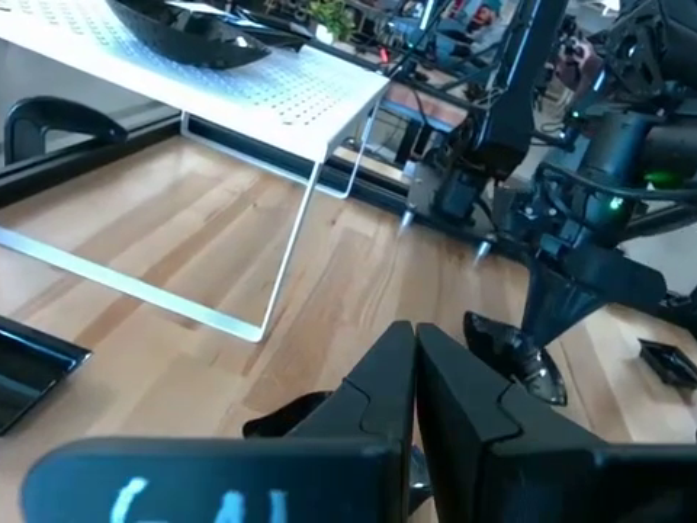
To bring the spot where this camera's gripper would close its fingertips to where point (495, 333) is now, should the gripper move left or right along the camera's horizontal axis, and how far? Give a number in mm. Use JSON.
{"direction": "right", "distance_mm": 110}

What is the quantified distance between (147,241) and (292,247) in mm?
166

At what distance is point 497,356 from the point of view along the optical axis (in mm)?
391

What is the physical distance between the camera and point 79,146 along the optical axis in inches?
18.51

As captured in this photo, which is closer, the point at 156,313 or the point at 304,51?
the point at 156,313

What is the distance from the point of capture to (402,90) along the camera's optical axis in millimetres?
1588

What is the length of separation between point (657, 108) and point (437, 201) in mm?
310

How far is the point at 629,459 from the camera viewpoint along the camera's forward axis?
33mm

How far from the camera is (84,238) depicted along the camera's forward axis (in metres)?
0.38

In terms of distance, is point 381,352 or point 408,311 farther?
point 408,311

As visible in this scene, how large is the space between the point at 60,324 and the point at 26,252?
80mm

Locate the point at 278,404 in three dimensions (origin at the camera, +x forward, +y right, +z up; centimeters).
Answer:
(30.1, -4.4, -9.1)

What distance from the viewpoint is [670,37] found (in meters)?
0.32

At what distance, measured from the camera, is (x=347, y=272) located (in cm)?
46.4

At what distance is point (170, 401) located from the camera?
0.28 m

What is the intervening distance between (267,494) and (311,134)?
9.99 inches

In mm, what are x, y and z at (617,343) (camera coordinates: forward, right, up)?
(513, 307, -94)

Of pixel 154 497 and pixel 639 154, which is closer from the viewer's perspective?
pixel 154 497

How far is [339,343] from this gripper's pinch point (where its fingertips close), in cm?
26.5

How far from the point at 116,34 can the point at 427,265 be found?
1.168 feet

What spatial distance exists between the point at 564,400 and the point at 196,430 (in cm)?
29.3

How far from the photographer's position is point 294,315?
1.251 ft

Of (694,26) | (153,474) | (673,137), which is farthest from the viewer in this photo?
(694,26)

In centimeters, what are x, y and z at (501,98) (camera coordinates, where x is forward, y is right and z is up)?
(52.5, 17.5, 18.6)

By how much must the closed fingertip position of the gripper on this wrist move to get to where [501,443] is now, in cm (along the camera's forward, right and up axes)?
(-5.2, 0.1, -0.2)

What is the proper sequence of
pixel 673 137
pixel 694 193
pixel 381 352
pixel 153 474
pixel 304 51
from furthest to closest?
pixel 304 51
pixel 673 137
pixel 694 193
pixel 381 352
pixel 153 474

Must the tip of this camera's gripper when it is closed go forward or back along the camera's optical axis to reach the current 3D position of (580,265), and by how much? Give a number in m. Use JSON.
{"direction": "forward", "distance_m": 0.215}
